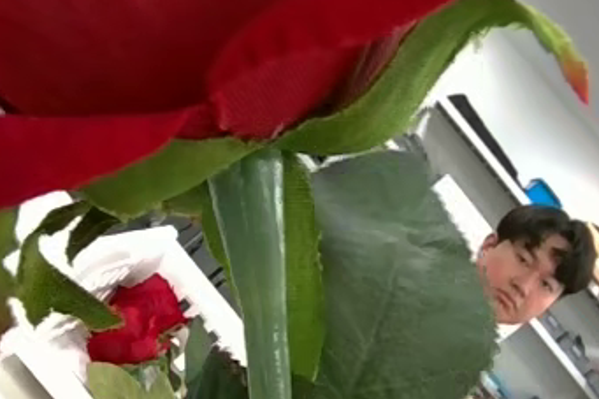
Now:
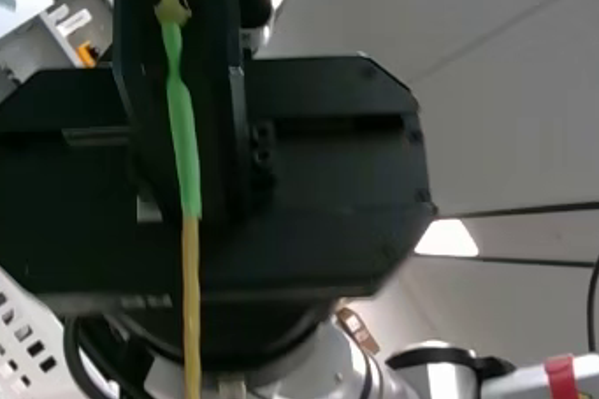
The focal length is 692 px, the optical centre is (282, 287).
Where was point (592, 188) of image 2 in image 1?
out of view
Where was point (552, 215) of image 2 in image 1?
out of view
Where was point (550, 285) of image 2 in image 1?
out of view
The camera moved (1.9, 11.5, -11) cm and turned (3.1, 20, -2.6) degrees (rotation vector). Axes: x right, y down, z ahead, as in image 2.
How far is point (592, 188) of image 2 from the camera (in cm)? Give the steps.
Match in image 1: out of view, so can't triangulate
Depth ≈ 316.3 cm
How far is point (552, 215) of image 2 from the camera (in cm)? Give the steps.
Match in image 1: out of view, so can't triangulate
Depth ≈ 356.7 cm
